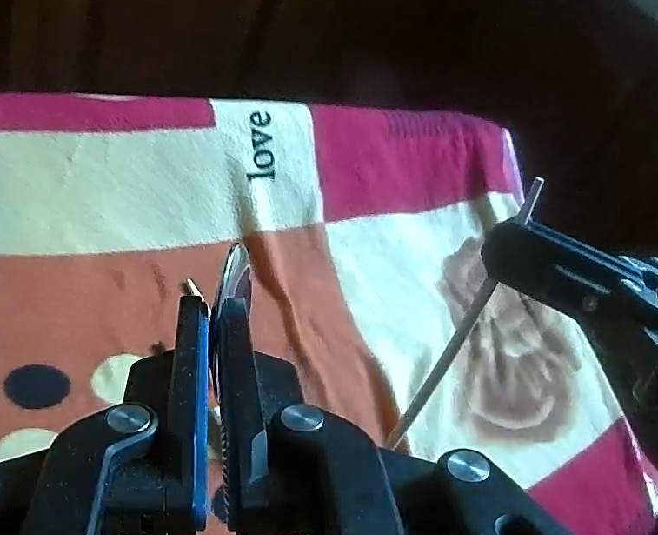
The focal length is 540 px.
How far do you reckon the spot at (166, 486) is from the spot at (381, 351)?
Options: 1.234 m | 0.311 m | 0.619 m | 2.461 m
=> 0.311 m
Which is further into the scene, the spot at (431, 357) or the spot at (166, 486)?
Options: the spot at (166, 486) | the spot at (431, 357)
=> the spot at (431, 357)
Camera-to-spot at (170, 401) range?
Options: 0.086 m | 0.060 m
=> 0.086 m
Depth comparison between the spot at (381, 351) and the spot at (92, 264): which is farther?
Options: the spot at (92, 264) | the spot at (381, 351)
=> the spot at (381, 351)
Tell me if the spot at (388, 511) is farther away than the spot at (428, 351).
Options: Yes | No
=> No
Give the 3D distance separating the spot at (428, 351) and the spot at (431, 357). Use meters.
=> 0.005 m
Tell me the distance between the spot at (170, 401) and the spot at (92, 264).
Options: 0.169 m | 0.261 m
=> 0.261 m
